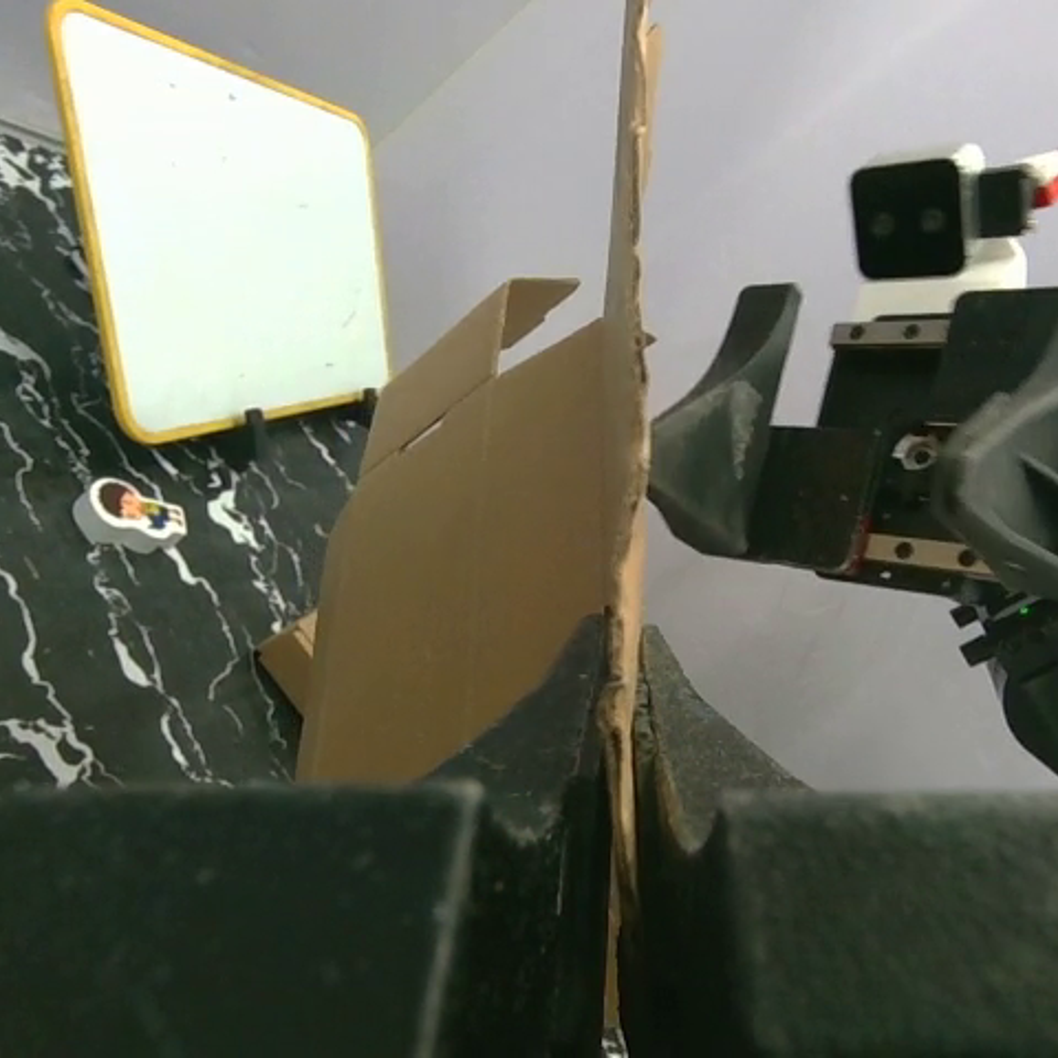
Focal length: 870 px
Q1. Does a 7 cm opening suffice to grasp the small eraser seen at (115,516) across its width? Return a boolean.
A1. True

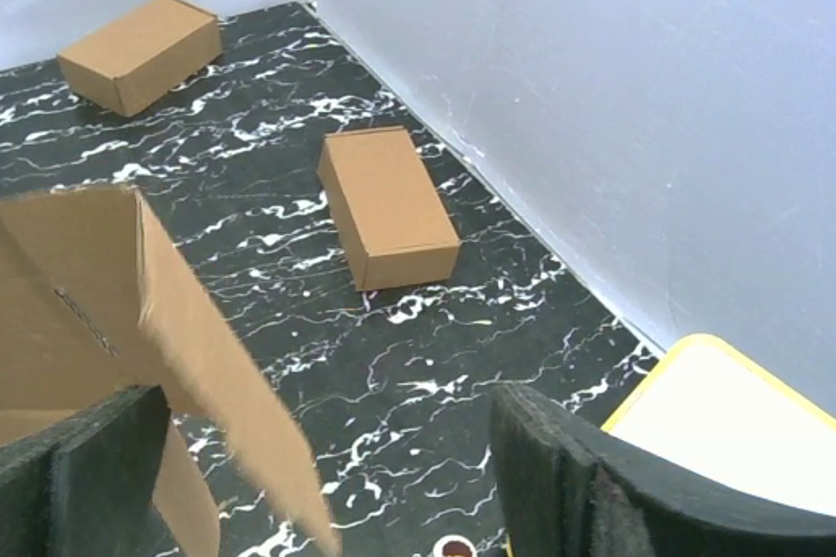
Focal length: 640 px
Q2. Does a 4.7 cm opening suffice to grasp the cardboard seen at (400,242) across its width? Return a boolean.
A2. False

